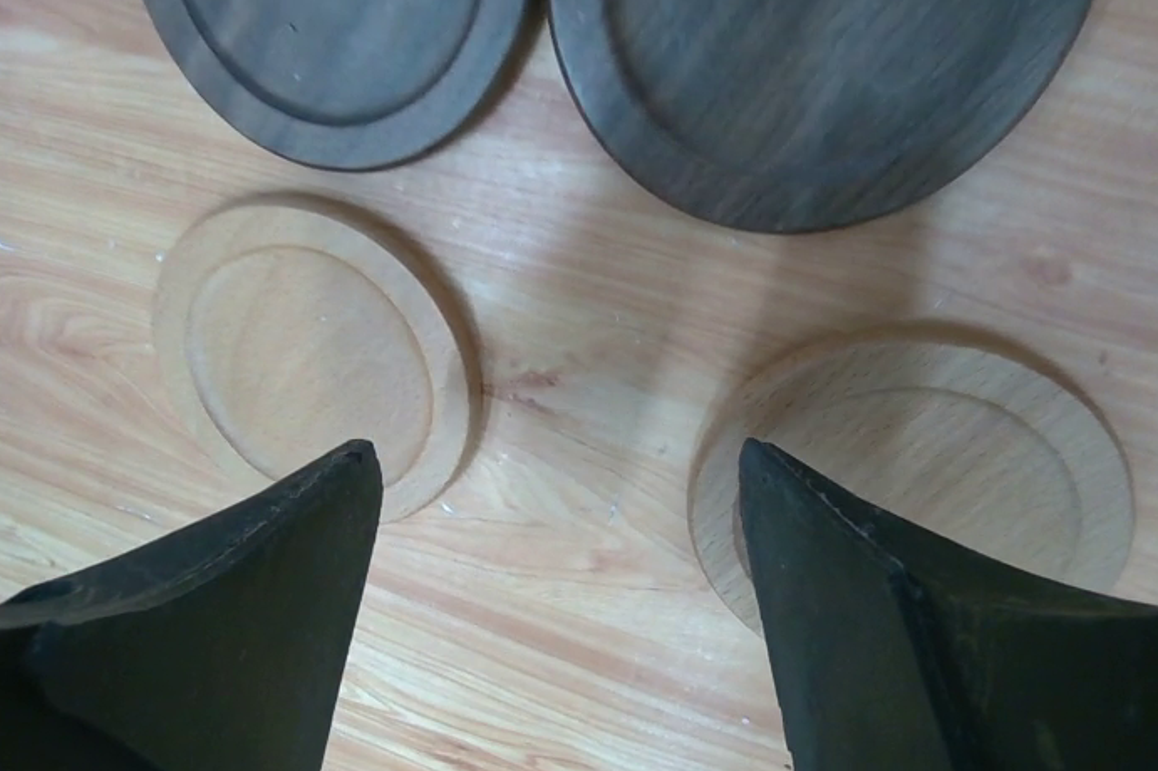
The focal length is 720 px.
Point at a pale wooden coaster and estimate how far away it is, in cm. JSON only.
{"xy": [304, 332], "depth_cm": 17.9}
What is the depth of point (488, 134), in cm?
15.2
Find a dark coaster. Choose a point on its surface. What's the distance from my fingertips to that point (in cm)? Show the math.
Where the fingertips would meet: at (532, 457), depth ≈ 14.9 cm
Dark coaster: at (791, 96), depth ≈ 12.9 cm
Ahead = object depth - fingertip depth = 12.9 - 14.9 = -2.0 cm
Right of the fingertips ≈ 4.7 cm
Down from the fingertips ≈ -6.7 cm
Distance = √(ahead² + right² + down²) = √((-2.0)² + 4.7² + (-6.7)²) = 8.4 cm
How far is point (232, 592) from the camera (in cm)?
8.4
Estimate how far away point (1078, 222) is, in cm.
13.0
